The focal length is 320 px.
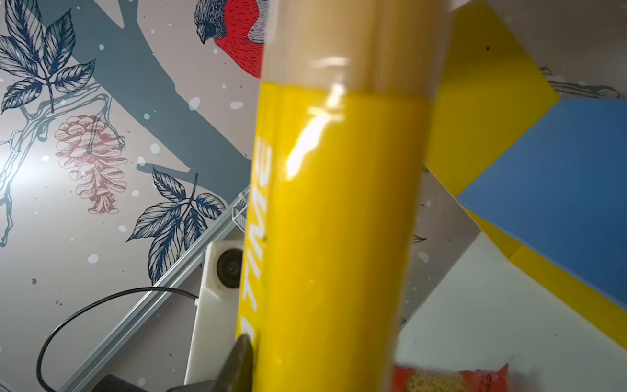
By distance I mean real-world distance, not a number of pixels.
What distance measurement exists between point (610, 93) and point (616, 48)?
0.082m

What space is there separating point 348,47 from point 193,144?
58.0 cm

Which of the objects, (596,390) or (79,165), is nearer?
(596,390)

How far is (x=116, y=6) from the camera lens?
1.701ft

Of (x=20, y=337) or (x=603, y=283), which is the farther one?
(x=20, y=337)

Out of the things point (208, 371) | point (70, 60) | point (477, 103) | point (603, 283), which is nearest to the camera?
point (208, 371)

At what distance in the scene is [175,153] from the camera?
57.1cm

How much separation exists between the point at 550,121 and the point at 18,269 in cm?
86.7

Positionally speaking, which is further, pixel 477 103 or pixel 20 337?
pixel 20 337

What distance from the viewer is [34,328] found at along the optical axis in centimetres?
55.3

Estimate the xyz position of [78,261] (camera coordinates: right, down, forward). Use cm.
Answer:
(-41.4, 10.7, 55.7)

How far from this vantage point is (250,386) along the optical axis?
80mm

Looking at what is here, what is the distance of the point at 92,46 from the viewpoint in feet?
1.703

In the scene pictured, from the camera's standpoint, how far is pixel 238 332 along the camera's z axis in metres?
0.110

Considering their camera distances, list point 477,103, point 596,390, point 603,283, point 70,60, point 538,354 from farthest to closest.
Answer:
point 70,60 > point 477,103 > point 538,354 > point 596,390 > point 603,283

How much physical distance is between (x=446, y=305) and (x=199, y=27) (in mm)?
633

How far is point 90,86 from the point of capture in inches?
20.73

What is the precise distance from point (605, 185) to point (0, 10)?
0.869 m

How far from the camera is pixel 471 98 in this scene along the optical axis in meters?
0.471

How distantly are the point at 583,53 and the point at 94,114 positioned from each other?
0.819 meters

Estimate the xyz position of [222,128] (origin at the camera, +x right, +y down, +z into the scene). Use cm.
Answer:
(-17.1, -11.9, 58.4)

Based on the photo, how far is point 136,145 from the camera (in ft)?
1.820

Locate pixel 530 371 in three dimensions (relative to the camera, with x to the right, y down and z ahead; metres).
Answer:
(0.262, 0.197, 0.429)
